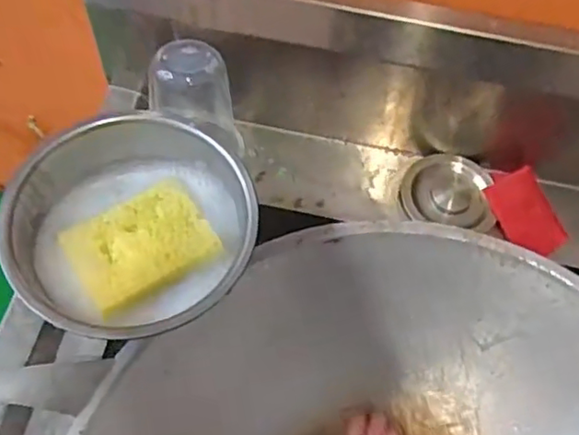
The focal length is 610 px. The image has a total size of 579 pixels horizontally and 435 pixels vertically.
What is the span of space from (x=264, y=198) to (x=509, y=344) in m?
0.257

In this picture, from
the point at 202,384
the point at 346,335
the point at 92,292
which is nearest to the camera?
the point at 92,292

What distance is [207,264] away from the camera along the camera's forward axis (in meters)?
0.455

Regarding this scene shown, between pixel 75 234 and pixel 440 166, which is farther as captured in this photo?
pixel 440 166

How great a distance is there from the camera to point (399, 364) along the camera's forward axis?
1.877ft

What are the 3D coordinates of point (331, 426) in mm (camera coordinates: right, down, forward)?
(39, 191, 561)

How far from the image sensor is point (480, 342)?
56.1 centimetres

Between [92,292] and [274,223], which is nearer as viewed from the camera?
[92,292]

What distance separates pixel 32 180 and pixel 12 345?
12.5cm

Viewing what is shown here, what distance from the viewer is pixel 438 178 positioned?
1.794 feet

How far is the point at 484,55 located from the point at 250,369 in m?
0.336

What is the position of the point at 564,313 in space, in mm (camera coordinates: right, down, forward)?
(236, 83, 522)

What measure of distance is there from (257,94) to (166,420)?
0.970 ft

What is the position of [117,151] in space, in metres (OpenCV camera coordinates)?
(-0.140, -0.054, 0.502)

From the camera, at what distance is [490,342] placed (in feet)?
1.831

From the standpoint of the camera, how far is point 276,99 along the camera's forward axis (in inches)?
22.70

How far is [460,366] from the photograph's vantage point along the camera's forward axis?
567 millimetres

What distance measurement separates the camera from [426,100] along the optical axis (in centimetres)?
56.4

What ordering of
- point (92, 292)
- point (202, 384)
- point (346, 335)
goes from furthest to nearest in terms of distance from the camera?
point (346, 335), point (202, 384), point (92, 292)

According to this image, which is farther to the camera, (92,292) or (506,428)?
(506,428)

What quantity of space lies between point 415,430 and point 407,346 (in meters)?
0.078

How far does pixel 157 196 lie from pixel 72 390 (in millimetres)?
157

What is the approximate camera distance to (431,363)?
0.571m
